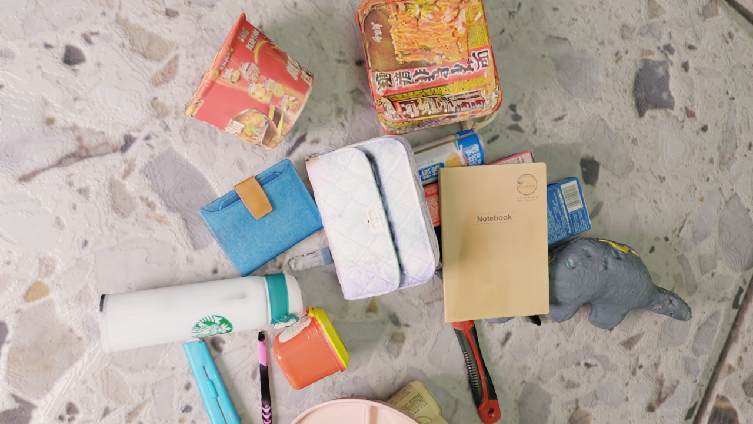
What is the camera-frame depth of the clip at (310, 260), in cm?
71.4
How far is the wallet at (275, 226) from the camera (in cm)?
68.9
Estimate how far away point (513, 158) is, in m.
0.732
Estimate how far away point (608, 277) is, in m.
0.754
